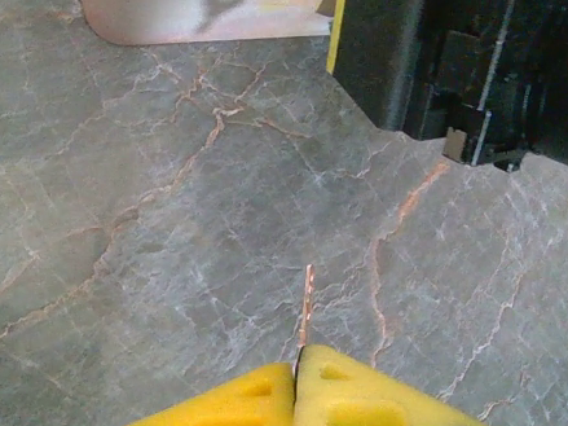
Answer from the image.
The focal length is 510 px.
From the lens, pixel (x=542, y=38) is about 14.1 cm away.
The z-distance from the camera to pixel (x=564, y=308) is 30.8 cm.
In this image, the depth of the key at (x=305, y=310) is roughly 21.4 cm.
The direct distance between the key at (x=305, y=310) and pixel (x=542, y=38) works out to 13.2 cm.
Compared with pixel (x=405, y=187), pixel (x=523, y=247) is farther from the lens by 4.0 cm.
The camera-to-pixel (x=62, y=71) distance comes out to 18.1 cm.
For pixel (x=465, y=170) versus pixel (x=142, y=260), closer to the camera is pixel (x=142, y=260).
